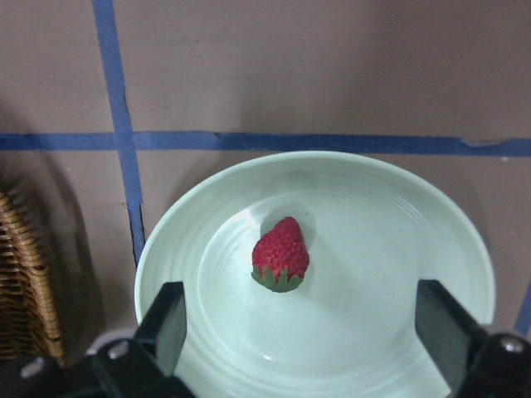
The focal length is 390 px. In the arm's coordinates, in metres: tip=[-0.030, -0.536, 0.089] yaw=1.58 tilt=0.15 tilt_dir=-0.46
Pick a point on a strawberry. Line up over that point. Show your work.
Strawberry: pixel (280, 259)
Going straight down, the gripper lands at: (301, 249)
Error right in the picture ≈ -0.010 m
Error up in the picture ≈ -0.004 m
Picture right, in the arm's axes = (cos(yaw), sin(yaw)) = (cos(1.58), sin(1.58)) = (-0.009, 1.000)
Picture up, in the arm's axes = (-sin(yaw), cos(yaw)) = (-1.000, -0.009)
Move = error right · picture right + error up · picture up = -0.010 · (-0.009, 1.000) + (-0.004) · (-1.000, -0.009) = (0.004, -0.010) m
Target = tip + move = (-0.030, -0.536) + (0.004, -0.010) = (-0.026, -0.546) m
Length of the move = √(0.004² + (-0.010)²) = 0.011 m
Already lined up (within 0.02 m)? 0.011 < 0.02, so yes
